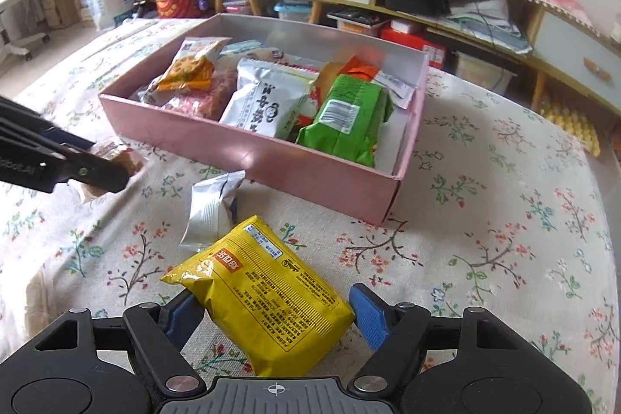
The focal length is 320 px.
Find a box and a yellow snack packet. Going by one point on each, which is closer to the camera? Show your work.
Box: pixel (259, 156), depth ≈ 20.1 cm
Yellow snack packet: pixel (268, 302), depth ≈ 11.8 cm
Compare the depths: 11.8 < 20.1
Closer: yellow snack packet
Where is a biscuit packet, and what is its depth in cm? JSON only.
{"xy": [129, 160], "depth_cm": 18.9}
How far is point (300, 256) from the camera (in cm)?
18.9
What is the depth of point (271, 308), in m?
0.116
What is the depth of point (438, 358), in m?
0.143
